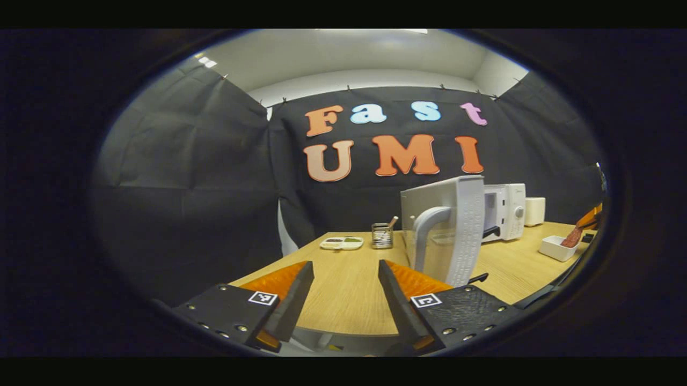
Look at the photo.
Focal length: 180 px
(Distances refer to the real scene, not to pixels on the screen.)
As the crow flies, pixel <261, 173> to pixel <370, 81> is 1.32 m.
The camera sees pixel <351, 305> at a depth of 0.26 m.
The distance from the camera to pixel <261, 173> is 1.03 m.
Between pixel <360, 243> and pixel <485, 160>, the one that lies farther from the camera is pixel <485, 160>.
